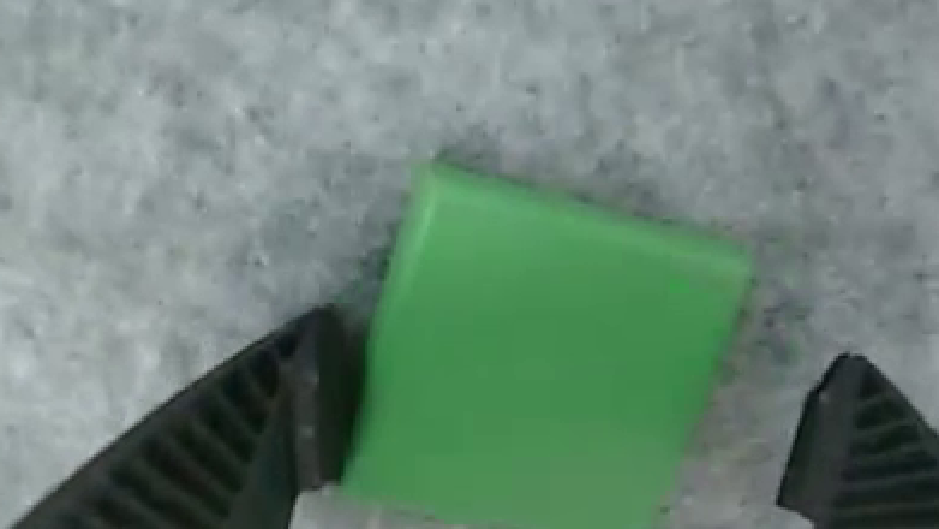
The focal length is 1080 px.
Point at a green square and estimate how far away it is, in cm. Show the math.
Position in the image: (548, 337)
Endpoints: (375, 324), (700, 409)
Size in the image = sqrt((700 - 375)^2 + (409 - 324)^2) = 336 px
Physical size ≈ 3.6 cm
Distance from the camera = focal length * physical size / size in the image = 1080 * 3.6 / 336 = 11.6 cm
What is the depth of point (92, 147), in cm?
11.0
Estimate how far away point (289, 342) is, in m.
0.116
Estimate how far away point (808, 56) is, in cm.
11.6
